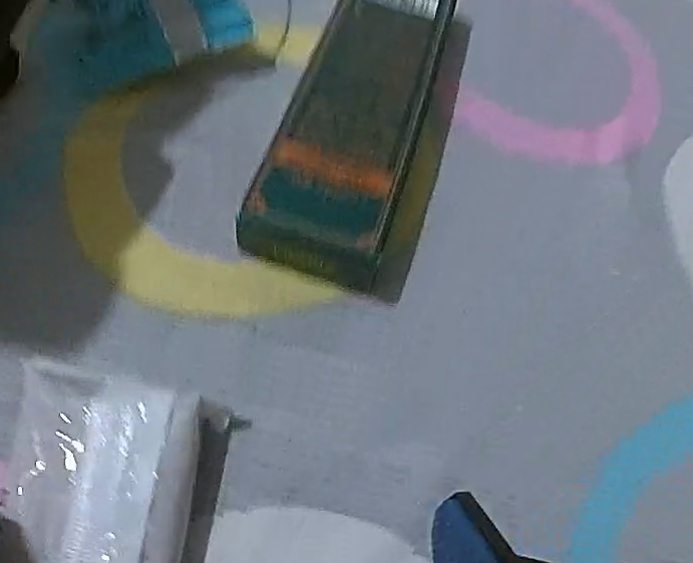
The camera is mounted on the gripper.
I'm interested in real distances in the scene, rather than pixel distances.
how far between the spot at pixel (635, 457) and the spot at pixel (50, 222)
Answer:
167mm.
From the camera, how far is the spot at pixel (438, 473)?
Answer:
137mm.
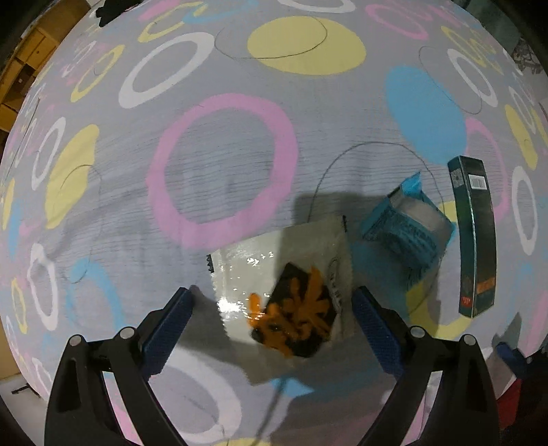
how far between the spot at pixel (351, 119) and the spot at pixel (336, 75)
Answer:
45mm.
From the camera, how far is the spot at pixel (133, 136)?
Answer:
128mm.
